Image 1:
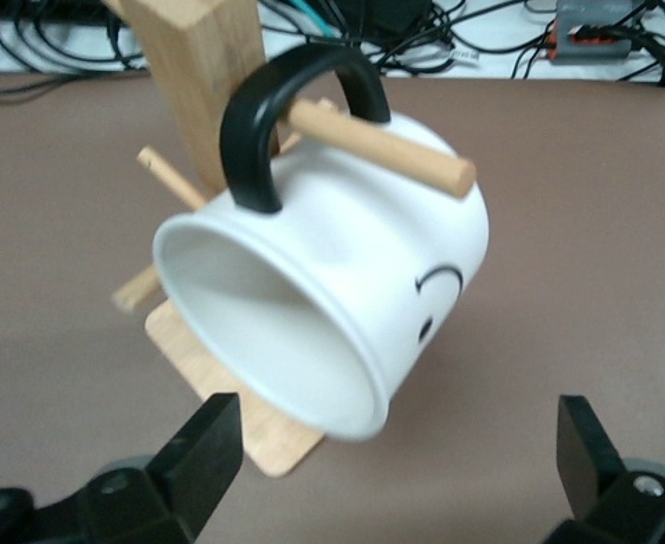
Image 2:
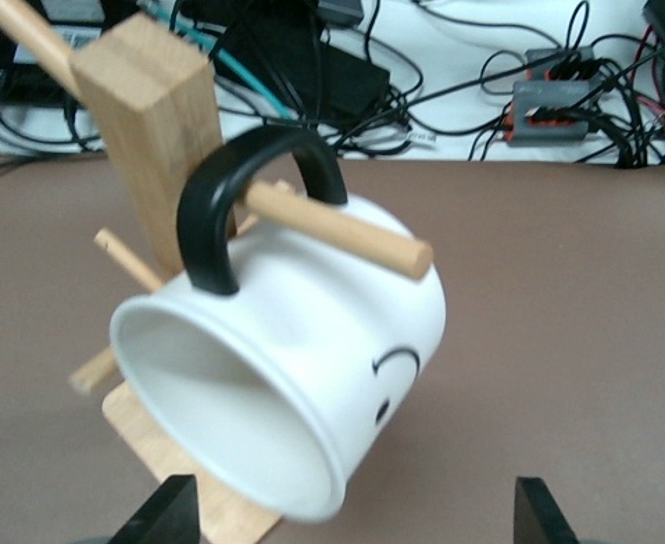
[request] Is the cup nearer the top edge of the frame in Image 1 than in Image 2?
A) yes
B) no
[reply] A
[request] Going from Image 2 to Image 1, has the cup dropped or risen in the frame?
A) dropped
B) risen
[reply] B
